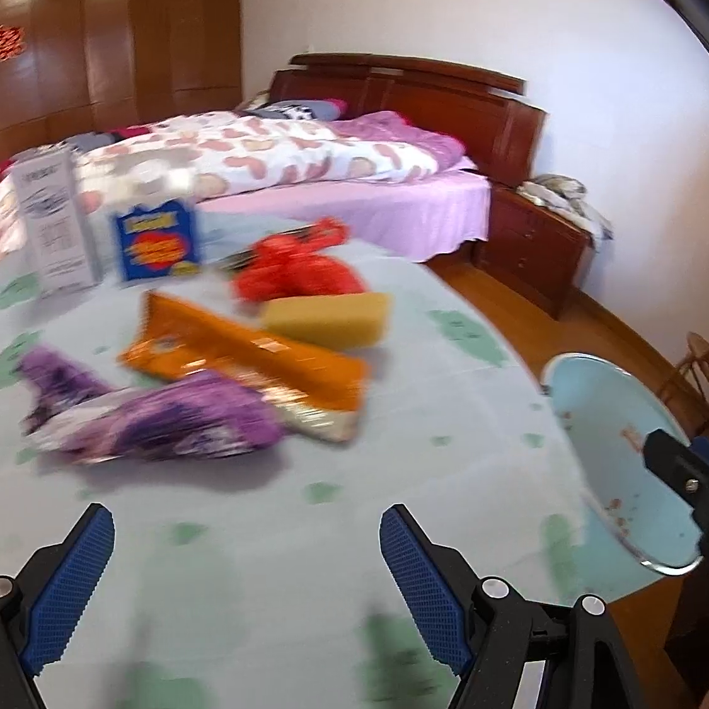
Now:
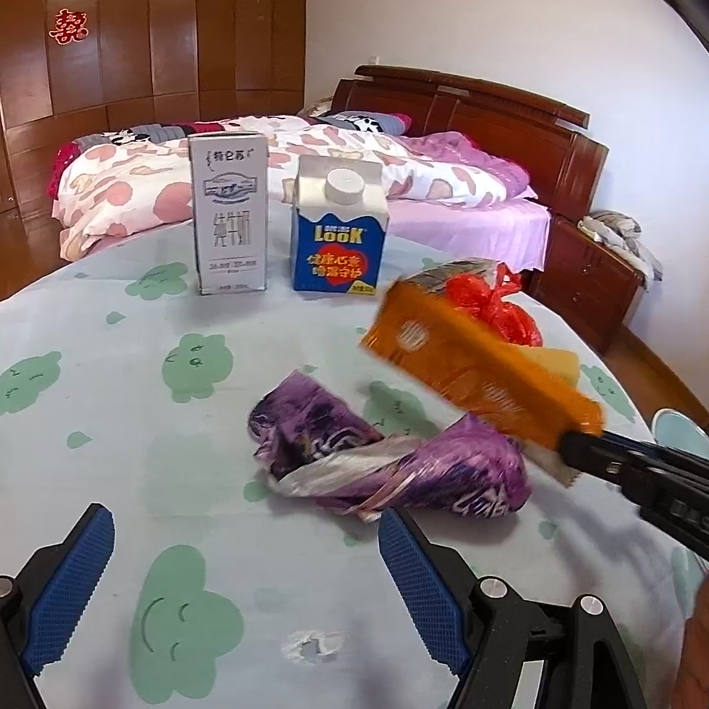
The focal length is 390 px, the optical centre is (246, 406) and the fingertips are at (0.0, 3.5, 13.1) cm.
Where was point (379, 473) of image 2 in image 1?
[100, 421]
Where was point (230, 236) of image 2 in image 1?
[58, 242]
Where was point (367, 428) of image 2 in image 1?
[109, 387]
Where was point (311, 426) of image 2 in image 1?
[54, 391]
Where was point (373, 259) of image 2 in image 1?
[187, 239]
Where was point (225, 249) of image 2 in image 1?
[56, 254]
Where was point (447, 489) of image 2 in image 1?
[157, 429]
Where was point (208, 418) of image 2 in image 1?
[12, 400]
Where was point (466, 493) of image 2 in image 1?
[185, 434]
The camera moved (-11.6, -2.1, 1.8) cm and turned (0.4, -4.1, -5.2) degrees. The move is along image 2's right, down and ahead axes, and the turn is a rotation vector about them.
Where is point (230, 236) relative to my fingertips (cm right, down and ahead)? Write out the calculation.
Same point in image 1: (58, 242)
Lens distortion: too large to triangulate
Estimated depth ≈ 27.4 cm
Right of the camera ≈ -1.1 cm
Down from the camera ≈ -12.8 cm
Offset = (right, down, depth) - fingertips = (-1.1, -12.8, 27.4) - (0.0, 3.5, 13.1) = (-1.1, -16.3, 14.3) cm
Would the fingertips close on that exact spot? no
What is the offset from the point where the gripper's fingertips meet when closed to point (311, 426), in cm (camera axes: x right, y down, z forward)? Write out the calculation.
Same point in image 1: (54, 391)
Lens distortion: too large to triangulate
Estimated depth ≈ 17.1 cm
Right of the camera = (x - centre x) · depth / focal length = (311 - 246) · 17.1 / 390 = 2.9 cm
Down from the camera = (y - centre y) · depth / focal length = (426 - 406) · 17.1 / 390 = 0.9 cm
Offset = (right, down, depth) - fingertips = (2.9, 0.9, 17.1) - (0.0, 3.5, 13.1) = (2.9, -2.6, 4.0) cm
Would the fingertips close on that exact spot? no
